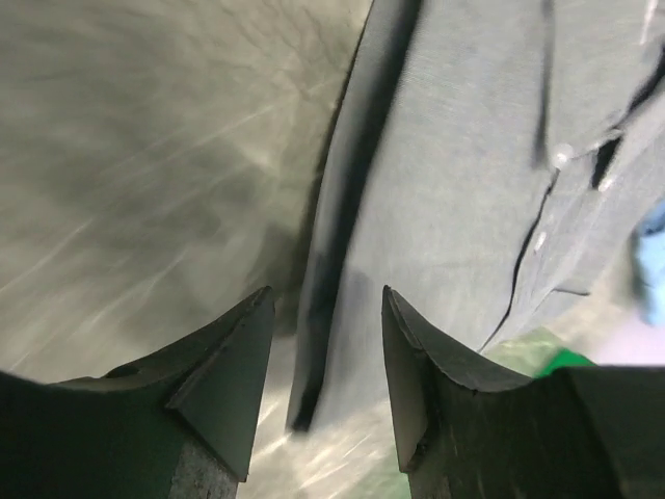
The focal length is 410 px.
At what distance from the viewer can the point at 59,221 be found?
122 millimetres

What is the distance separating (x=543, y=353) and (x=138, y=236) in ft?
1.546

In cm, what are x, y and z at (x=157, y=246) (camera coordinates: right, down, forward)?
(-6.4, 0.0, 14.3)

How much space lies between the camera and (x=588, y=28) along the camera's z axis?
0.162 meters

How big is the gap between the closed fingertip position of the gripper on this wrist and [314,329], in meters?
0.032

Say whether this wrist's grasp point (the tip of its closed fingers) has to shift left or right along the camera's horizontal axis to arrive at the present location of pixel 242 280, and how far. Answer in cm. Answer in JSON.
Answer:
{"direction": "left", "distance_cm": 3.6}

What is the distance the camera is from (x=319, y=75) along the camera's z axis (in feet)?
0.471

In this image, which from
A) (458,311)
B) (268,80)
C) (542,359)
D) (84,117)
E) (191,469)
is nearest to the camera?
(191,469)

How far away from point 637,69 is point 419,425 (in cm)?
19.7

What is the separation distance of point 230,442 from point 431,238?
12.0cm

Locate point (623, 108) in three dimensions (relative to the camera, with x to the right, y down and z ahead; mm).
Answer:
(133, -65, 190)

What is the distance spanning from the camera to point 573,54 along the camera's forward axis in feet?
0.541

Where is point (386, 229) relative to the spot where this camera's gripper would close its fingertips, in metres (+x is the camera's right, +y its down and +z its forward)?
(0.023, -0.026, 0.013)

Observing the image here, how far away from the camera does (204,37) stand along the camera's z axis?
118 mm

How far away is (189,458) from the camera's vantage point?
0.070 metres

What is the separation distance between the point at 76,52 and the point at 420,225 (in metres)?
0.129

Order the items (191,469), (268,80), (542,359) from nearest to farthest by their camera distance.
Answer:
(191,469)
(268,80)
(542,359)

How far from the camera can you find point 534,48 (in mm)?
155

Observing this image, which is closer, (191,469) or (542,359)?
(191,469)

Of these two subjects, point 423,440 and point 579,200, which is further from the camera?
point 579,200

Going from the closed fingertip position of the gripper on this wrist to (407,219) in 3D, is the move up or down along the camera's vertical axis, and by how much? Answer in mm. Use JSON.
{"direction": "up", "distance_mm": 30}

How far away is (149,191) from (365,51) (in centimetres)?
9.0

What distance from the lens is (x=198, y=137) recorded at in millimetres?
132

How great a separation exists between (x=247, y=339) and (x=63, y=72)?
0.084 metres

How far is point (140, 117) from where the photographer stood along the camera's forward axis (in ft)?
0.392

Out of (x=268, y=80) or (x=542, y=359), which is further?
(x=542, y=359)

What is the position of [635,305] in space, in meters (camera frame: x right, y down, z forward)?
(0.450, 0.088, 0.617)
